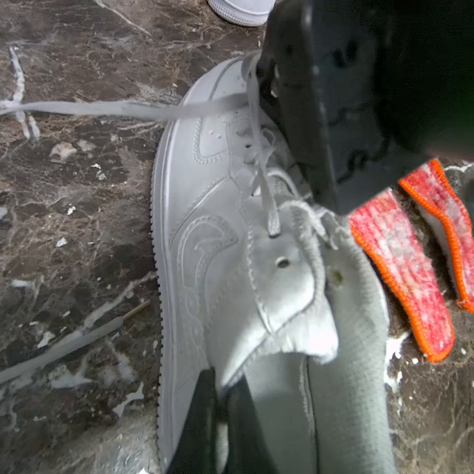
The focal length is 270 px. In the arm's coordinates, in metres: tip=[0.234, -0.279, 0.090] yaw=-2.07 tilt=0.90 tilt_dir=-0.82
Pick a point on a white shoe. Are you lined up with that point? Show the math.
White shoe: pixel (213, 254)
Where the gripper would land, going straight down: (169, 364)
Gap right in the picture ≈ 0.001 m
Gap up in the picture ≈ 0.045 m
Picture right, in the arm's axes = (cos(yaw), sin(yaw)) = (cos(-2.07), sin(-2.07)) = (-0.479, -0.878)
Picture up, in the arm's axes = (-sin(yaw), cos(yaw)) = (0.878, -0.479)
Move = gap right * picture right + gap up * picture up = 0.001 * (-0.479, -0.878) + 0.045 * (0.878, -0.479) = (0.039, -0.022) m
Goal = tip + move = (0.234, -0.279) + (0.039, -0.022) = (0.273, -0.301) m
Distance to move = sqrt(0.039^2 + (-0.022)^2) = 0.045 m
Lined up (within 0.02 m)? 0.045 >= 0.02, so no
